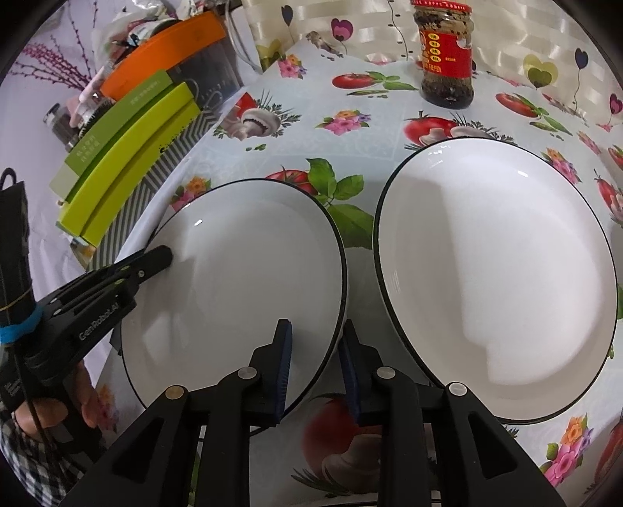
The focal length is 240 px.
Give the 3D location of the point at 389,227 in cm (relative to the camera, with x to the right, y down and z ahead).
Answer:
(3.9, -1.8, 11.3)

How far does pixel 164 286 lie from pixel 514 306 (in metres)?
0.25

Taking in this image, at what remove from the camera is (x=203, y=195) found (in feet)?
0.59

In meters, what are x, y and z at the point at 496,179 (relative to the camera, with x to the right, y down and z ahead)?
(0.135, -0.062, 0.127)

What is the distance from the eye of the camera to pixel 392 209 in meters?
0.12

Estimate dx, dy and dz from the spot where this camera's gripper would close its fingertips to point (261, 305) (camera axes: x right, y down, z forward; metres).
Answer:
(-0.033, -0.010, 0.022)

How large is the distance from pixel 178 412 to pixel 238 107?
12.24 inches

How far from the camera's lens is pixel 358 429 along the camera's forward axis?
0.10 meters

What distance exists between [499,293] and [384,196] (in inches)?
3.56

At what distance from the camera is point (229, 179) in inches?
8.92

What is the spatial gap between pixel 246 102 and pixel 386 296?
11.46 inches

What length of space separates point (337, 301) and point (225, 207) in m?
0.12

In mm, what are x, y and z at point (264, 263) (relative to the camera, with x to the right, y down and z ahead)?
(-32, -1, 162)

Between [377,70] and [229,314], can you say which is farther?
[377,70]

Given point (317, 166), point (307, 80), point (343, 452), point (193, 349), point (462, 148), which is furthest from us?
point (307, 80)

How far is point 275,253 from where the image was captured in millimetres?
161

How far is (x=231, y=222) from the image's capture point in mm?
179

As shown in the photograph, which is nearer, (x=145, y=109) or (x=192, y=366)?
(x=192, y=366)

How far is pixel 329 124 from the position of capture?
0.23 meters

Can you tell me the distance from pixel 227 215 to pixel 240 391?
145mm

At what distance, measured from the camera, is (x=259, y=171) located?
217 millimetres

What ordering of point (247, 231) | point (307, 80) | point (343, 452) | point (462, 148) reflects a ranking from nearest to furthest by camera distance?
point (343, 452) → point (462, 148) → point (247, 231) → point (307, 80)

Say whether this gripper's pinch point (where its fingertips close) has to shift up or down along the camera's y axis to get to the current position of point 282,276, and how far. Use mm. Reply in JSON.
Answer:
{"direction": "up", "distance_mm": 29}

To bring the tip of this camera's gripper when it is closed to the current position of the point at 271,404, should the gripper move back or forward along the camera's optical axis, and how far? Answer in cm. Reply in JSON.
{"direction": "back", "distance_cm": 6.3}

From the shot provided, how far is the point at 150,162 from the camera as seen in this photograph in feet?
0.86

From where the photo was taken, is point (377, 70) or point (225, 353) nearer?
point (225, 353)

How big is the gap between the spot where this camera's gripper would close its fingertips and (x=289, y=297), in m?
0.03
